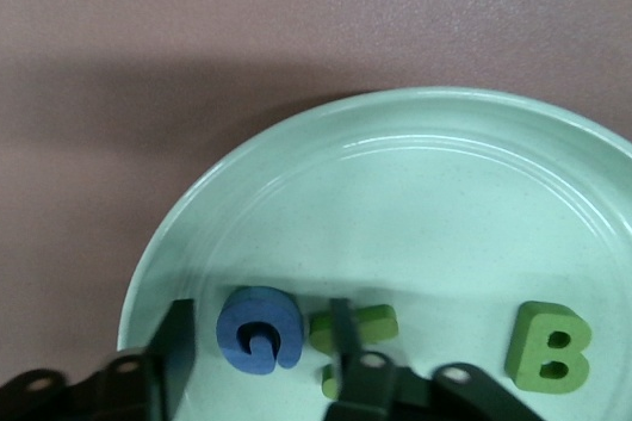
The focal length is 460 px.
[INFO] the mint green plate near (453,206) range from camera: 156 millimetres
[INFO] L/R of the mint green plate near (453,206) w.r.t. gripper: right
[INFO] the mint green plate near (453,206) up/down from approach axis (gripper frame): 43 millimetres up
